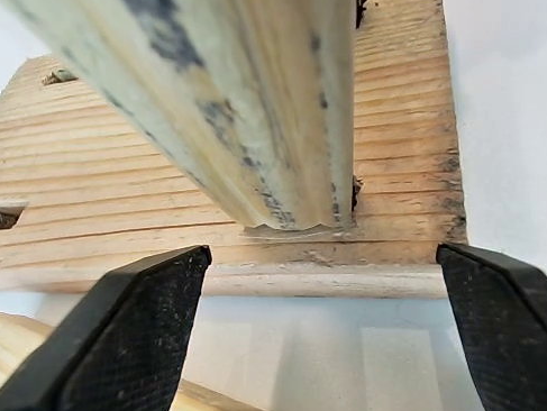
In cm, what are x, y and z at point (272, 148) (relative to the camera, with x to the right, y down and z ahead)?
(0.0, -1.2, 7.3)

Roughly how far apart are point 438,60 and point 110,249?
149 mm

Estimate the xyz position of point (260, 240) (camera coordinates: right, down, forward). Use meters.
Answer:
(-0.004, 0.012, 0.112)

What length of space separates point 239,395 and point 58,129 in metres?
0.160

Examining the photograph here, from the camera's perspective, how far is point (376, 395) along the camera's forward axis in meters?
0.107

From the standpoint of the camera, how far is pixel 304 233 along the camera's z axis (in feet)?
0.348

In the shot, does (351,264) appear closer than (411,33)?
Yes

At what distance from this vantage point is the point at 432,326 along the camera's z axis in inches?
4.40

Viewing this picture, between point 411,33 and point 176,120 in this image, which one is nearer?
point 176,120

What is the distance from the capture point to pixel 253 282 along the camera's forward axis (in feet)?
0.388

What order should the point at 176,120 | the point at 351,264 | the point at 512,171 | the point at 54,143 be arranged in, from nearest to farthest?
1. the point at 176,120
2. the point at 351,264
3. the point at 512,171
4. the point at 54,143

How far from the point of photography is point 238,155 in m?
0.078

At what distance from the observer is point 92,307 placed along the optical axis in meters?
0.064

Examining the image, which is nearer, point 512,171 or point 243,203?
point 243,203

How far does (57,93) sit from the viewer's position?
0.212m

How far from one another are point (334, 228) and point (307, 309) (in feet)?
0.140

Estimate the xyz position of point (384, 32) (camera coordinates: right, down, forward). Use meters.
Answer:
(0.052, -0.080, 0.160)

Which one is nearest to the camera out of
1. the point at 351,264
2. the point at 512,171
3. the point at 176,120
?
the point at 176,120

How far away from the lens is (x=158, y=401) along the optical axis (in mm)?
73

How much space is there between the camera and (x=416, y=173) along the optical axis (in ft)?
0.347

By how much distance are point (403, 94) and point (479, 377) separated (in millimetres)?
102

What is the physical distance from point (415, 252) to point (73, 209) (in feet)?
0.460

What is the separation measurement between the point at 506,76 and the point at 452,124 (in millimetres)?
75
